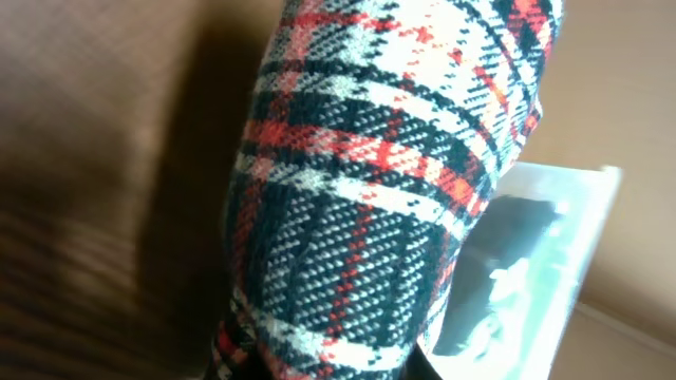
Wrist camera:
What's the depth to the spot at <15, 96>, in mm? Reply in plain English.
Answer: The spot at <15, 96> appears at a camera distance of 86 mm.
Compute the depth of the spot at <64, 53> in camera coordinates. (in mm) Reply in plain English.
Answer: The range from the camera to the spot at <64, 53> is 91 mm.
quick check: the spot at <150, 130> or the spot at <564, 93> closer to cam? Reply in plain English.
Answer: Comparing the spot at <150, 130> and the spot at <564, 93>, the smaller distance from the camera belongs to the spot at <150, 130>.
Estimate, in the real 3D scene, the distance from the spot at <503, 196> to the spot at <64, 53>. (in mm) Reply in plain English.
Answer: The distance separating the spot at <503, 196> and the spot at <64, 53> is roughly 419 mm.
